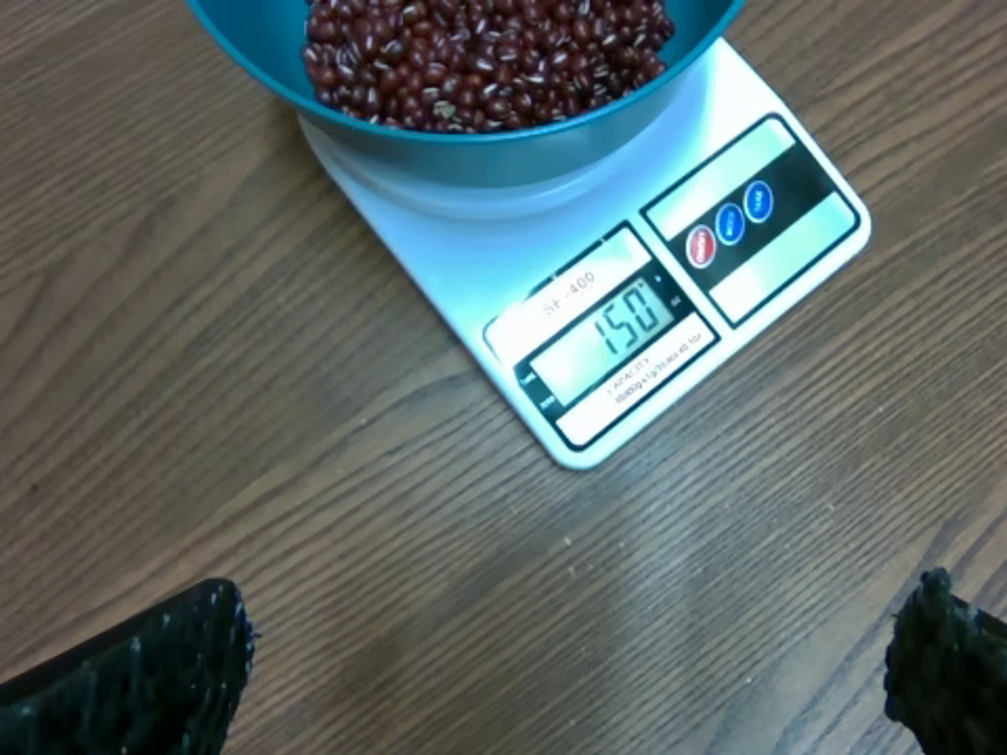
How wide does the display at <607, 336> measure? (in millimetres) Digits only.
20

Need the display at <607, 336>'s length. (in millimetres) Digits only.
51

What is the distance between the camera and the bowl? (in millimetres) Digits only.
201

